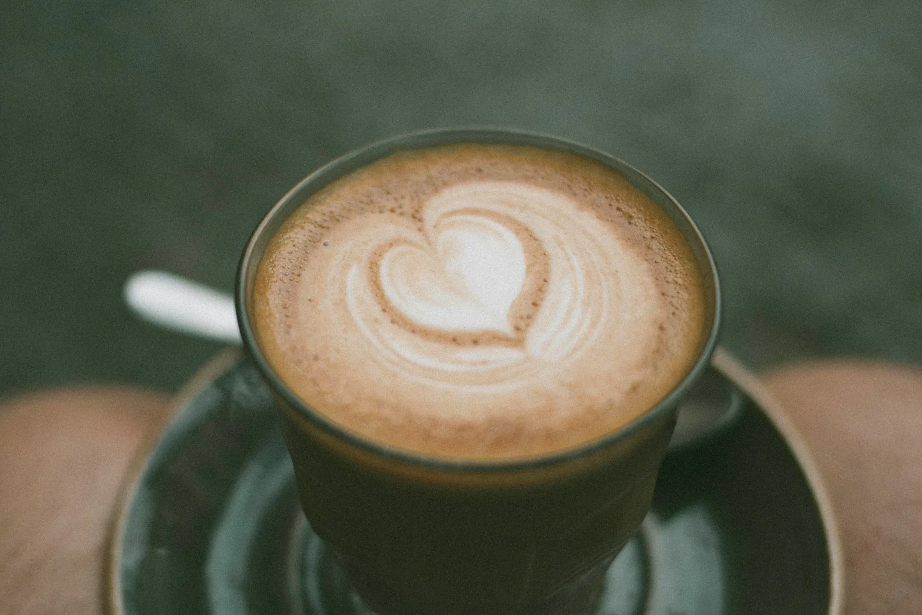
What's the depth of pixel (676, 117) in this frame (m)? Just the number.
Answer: 0.297
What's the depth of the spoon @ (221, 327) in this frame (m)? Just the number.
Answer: 0.248
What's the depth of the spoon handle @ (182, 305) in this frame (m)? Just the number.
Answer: 0.263
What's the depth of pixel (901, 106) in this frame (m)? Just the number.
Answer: 0.301
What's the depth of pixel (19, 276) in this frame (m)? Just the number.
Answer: 0.266
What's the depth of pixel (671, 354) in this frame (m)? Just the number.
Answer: 0.124
